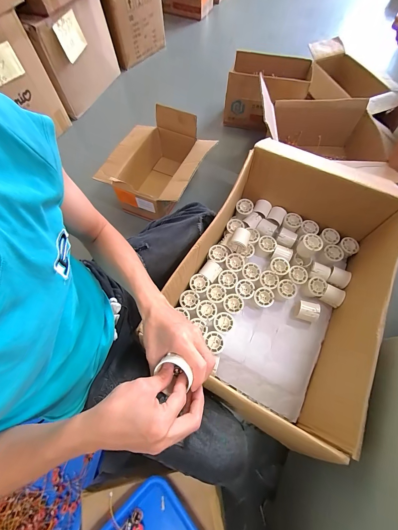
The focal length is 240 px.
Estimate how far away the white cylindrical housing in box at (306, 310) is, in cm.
68.6
